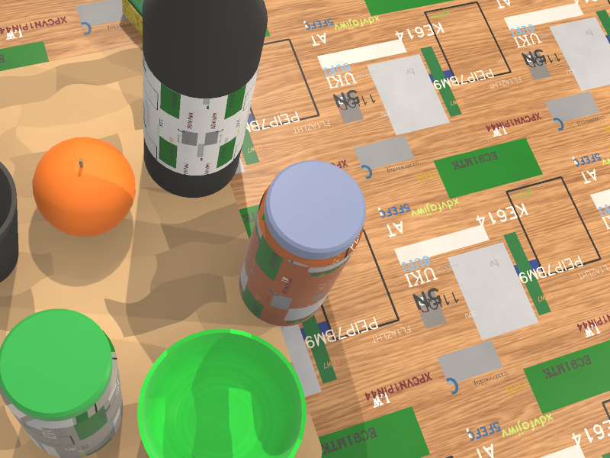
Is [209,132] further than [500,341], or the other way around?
[500,341]

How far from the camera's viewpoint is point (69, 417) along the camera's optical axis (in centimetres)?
47.5

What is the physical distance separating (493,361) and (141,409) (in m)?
0.274

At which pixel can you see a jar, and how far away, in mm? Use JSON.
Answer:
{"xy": [300, 241], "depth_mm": 515}

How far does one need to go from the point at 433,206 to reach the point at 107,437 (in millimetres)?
316

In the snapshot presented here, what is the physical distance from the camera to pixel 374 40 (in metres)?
0.770

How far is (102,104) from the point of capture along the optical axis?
70.0cm

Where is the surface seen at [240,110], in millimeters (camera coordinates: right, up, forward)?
(-43, 80, 583)

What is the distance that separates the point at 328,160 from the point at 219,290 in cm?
14.6

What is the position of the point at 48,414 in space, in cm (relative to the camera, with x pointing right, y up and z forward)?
(-13.7, -9.9, 46.4)

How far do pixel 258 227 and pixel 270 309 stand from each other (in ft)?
0.322

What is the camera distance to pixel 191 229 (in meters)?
0.671

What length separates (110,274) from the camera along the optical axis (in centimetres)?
64.7

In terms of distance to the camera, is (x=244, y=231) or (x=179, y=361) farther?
(x=244, y=231)

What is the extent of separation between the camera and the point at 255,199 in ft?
2.268

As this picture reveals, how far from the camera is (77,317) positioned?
486 mm

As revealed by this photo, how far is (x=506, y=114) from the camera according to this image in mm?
763

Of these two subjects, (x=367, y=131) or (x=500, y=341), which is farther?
(x=367, y=131)
